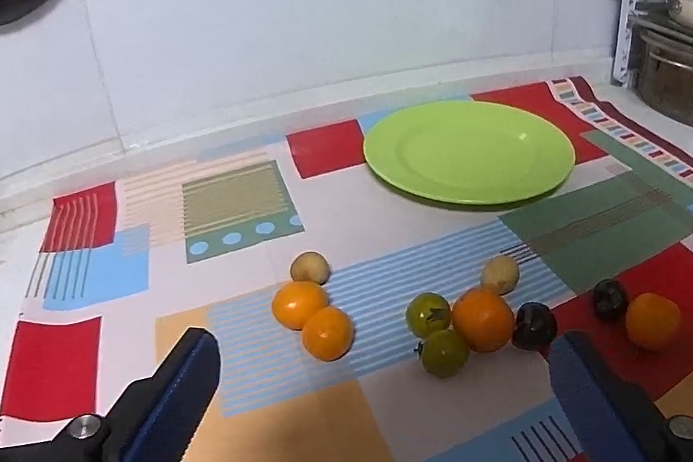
Which is the smaller physical object here, the small orange seen at column 325, row 337 or the steel pot seen at column 684, row 82?
The small orange
Which horizontal direction in the frame leads the green plate seen at column 461, row 153 to the steel pot seen at column 684, row 82?
Right
To reach the steel pot seen at column 684, row 82, which way would the small orange seen at column 325, row 337 need to slide across the image, right or left?
Right
In the wrist camera image, which vertical direction is the steel pot seen at column 684, row 82 from the green plate seen at column 461, row 153? Reply with down or up.
Up
The green plate seen at column 461, row 153 won't move. To reach it, does the small orange seen at column 325, row 337 go up or down in the image?
Up
